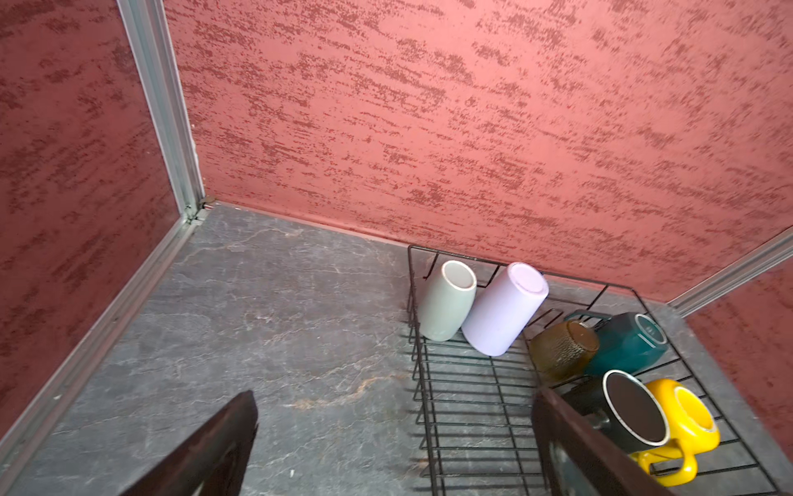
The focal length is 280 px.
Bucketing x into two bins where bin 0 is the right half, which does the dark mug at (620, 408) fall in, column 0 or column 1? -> Column 0.
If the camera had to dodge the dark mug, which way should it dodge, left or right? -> Left.
